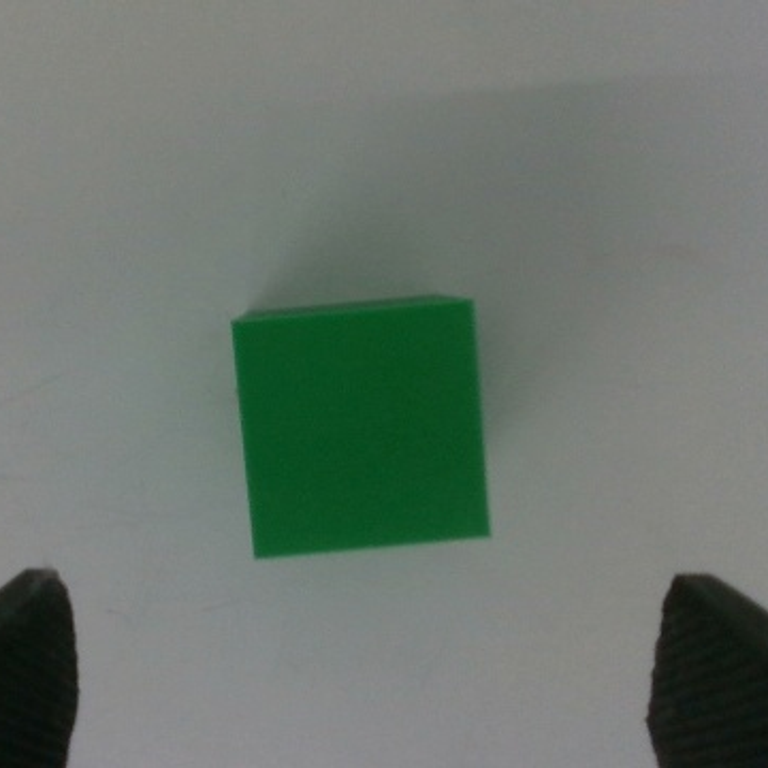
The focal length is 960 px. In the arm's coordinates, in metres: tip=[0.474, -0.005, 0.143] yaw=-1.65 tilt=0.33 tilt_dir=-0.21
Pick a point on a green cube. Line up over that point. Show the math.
Green cube: at (361, 429)
Going straight down, the gripper lands at: (325, 537)
Error right in the picture ≈ 0.007 m
Error up in the picture ≈ 0.023 m
Picture right, in the arm's axes = (cos(yaw), sin(yaw)) = (cos(-1.65), sin(-1.65)) = (-0.079, -0.997)
Picture up, in the arm's axes = (-sin(yaw), cos(yaw)) = (0.997, -0.079)
Move = error right × picture right + error up × picture up = 0.007 × (-0.079, -0.997) + 0.023 × (0.997, -0.079) = (0.022, -0.009) m
Goal = tip + move = (0.474, -0.005) + (0.022, -0.009) = (0.496, -0.014) m
Distance to move = √(0.022² + (-0.009)²) = 0.024 m
Lined up before moving (within 0.02 m)? 0.024 ≥ 0.02, so no
